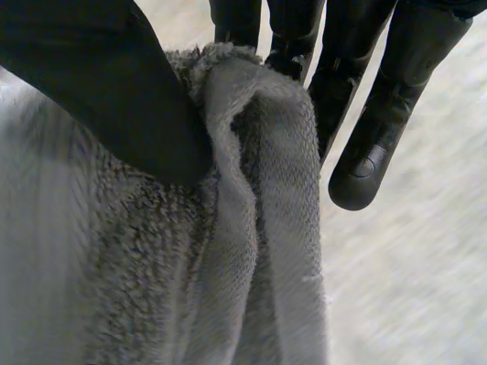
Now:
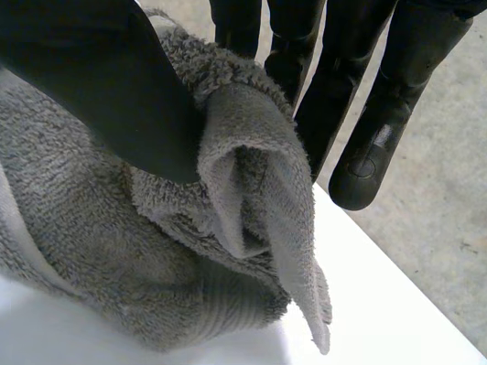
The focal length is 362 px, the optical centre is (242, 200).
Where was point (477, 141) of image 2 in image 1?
[376, 298]
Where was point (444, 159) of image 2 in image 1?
[346, 317]
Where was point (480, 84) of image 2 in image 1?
[373, 239]
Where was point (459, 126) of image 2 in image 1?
[358, 282]
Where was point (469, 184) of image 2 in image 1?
[373, 346]
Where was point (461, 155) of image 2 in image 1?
[363, 313]
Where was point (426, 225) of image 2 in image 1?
out of view
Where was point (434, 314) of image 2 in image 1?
out of view
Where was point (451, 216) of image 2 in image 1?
out of view
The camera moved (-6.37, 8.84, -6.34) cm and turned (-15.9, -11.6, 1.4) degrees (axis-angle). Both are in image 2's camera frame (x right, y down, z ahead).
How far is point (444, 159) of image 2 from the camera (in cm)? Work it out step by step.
Same point in image 1: (346, 317)
Lens distortion: small
Without the rotation = (346, 317) rotated by (15.9, 11.6, -1.4) degrees = (426, 214)
Disparity in y = 214 − 159 = 55 px
Pixels from centre = 214 − 200 = 14 px
Depth = (focal length × move down − pixels from centre × move ahead) ÷ disparity = (362 × 8.84 − 14 × (-6.34)) ÷ 55 = (3200.08 − (-88.76)) ÷ 55 = 3288.84 ÷ 55 = 59.8 cm
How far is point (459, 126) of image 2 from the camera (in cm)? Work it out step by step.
Same point in image 1: (358, 282)
Lens distortion: small
Without the rotation = (358, 282) rotated by (15.9, 11.6, -1.4) degrees = (443, 179)
Disparity in y = 179 − 126 = 53 px
Pixels from centre = 179 − 200 = -21 px
Depth = (focal length × move down − pixels from centre × move ahead) ÷ disparity = (362 × 8.84 − (-21) × (-6.34)) ÷ 53 = (3200.08 − 133.14) ÷ 53 = 3066.94 ÷ 53 = 57.9 cm
